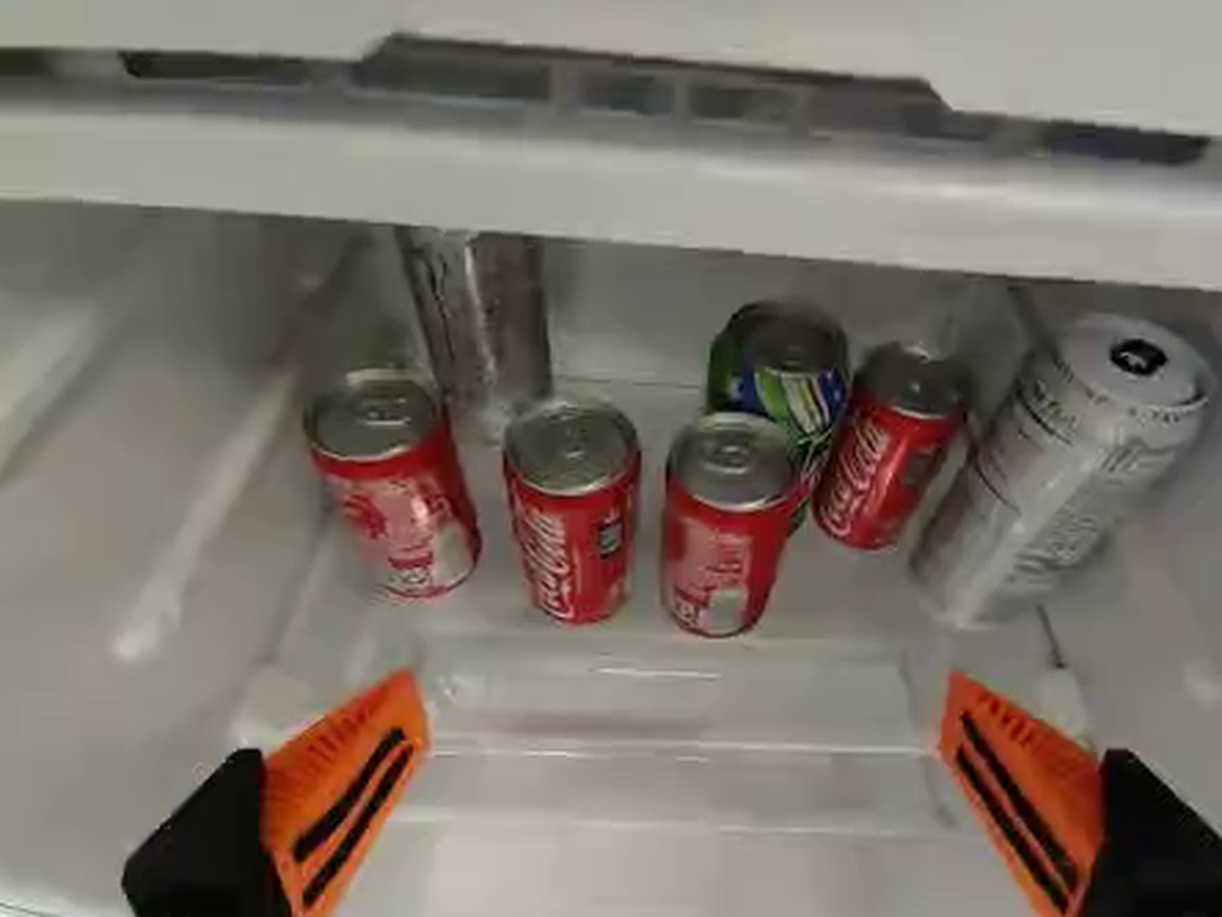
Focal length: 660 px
Edge to edge, the tall silver can located at [1105, 408] spans 6 cm.
At full length, the dark can located at [375, 425] measures close to 11 cm.
Edge to edge, the dark can located at [375, 425] spans 5 cm.
Between the green can located at [780, 356] and the tall silver can located at [1105, 408], the one that lies farther from the camera is the green can.
